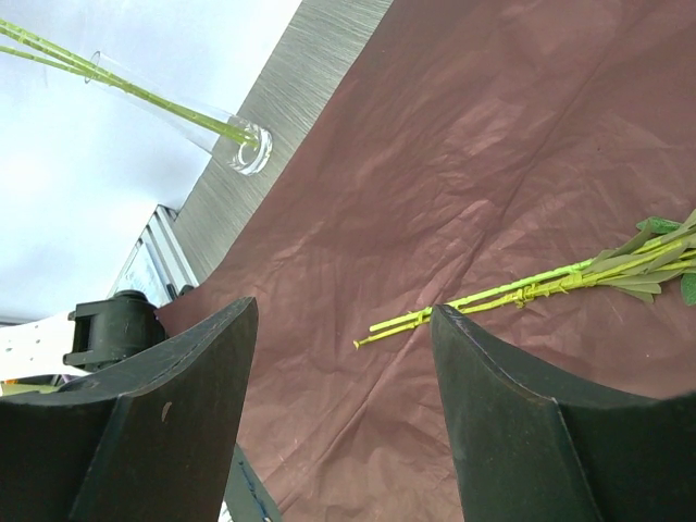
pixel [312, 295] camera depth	44.2 cm.
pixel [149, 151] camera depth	68.2 cm.
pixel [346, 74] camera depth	49.1 cm.
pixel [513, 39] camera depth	35.1 cm.
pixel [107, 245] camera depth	74.0 cm.
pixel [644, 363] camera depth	25.2 cm.
